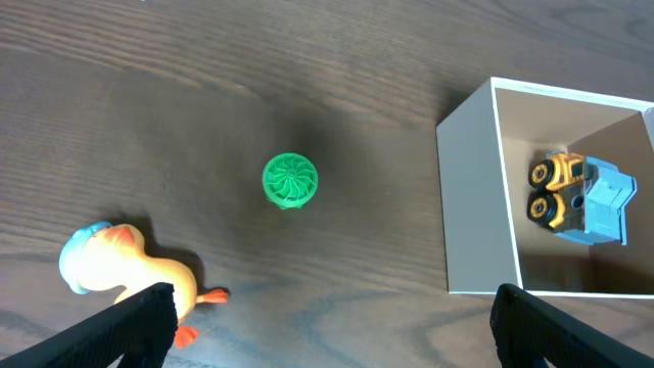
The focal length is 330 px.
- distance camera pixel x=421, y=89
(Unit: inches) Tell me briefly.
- Roughly 15.9 inches from the viewpoint.
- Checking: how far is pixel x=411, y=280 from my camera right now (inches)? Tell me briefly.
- Around 13.0 inches.
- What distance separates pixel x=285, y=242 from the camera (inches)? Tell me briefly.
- Depth: 12.4 inches.
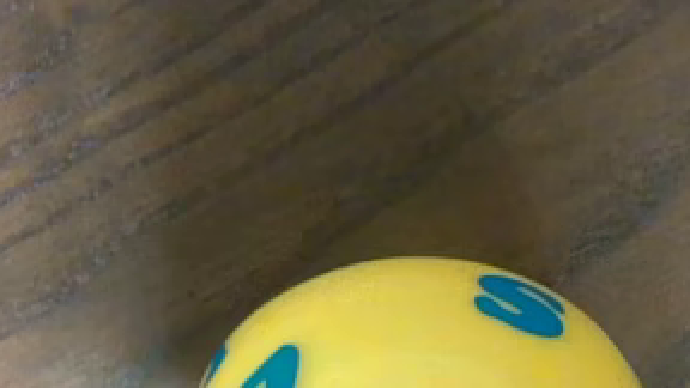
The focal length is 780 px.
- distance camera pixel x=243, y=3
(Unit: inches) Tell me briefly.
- Roughly 4.8 inches from the viewpoint.
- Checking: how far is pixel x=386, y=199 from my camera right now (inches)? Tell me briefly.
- Around 4.7 inches.
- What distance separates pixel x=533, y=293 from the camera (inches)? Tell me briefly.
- Depth: 3.5 inches.
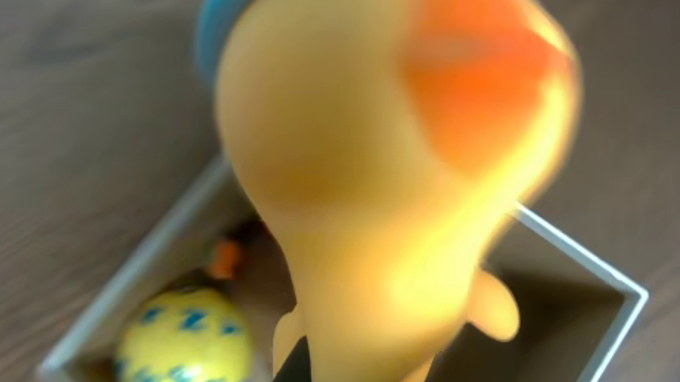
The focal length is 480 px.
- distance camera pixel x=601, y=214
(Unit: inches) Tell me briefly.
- Roughly 12.2 inches from the viewpoint.
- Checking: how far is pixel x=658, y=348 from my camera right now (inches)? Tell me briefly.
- Around 11.2 inches.
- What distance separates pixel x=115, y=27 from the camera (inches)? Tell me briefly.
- Depth: 14.4 inches.
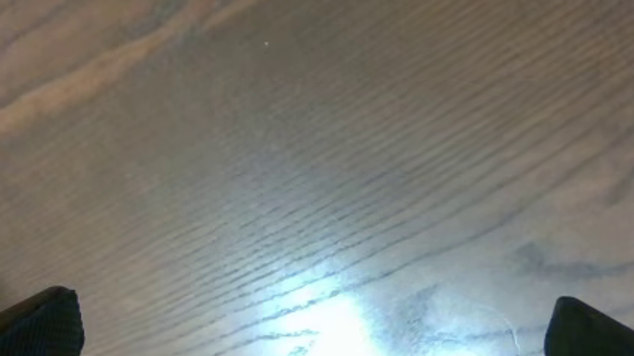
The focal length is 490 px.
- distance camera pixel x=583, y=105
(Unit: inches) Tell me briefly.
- Roughly 9.7 inches from the viewpoint.
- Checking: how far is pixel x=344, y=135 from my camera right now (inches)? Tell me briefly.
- Around 10.2 inches.
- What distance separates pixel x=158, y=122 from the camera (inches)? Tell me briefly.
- Depth: 10.5 inches.
